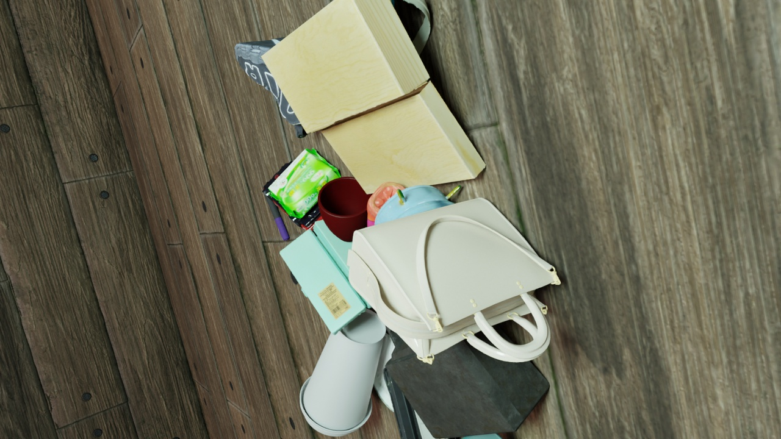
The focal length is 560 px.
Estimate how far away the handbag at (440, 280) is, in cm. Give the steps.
Edge pixels: (348, 280), (559, 280)
Real size across the line of sight ≈ 22.0 cm
Size in the image = 559 - 348 = 211 px
Depth = focal length * real size / size in the image = 560 * 22.0 / 211 = 58.4 cm
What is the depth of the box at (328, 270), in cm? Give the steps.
Edge pixels: (302, 233), (360, 314)
Real size across the line of sight ≈ 16.0 cm
Size in the image = sqrt((360 - 302)^2 + (314 - 233)^2) = 100 px
Depth = focal length * real size / size in the image = 560 * 16.0 / 100 = 89.6 cm
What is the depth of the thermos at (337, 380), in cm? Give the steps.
Edge pixels: (367, 309), (344, 434)
Real size across the line of sight ≈ 22.0 cm
Size in the image = sqrt((367 - 344)^2 + (434 - 309)^2) = 127 px
Depth = focal length * real size / size in the image = 560 * 22.0 / 127 = 97.0 cm
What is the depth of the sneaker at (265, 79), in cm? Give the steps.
Edge pixels: (273, 38), (298, 137)
Real size across the line of sight ≈ 16.8 cm
Size in the image = sqrt((298 - 273)^2 + (137 - 38)^2) = 102 px
Depth = focal length * real size / size in the image = 560 * 16.8 / 102 = 92.2 cm
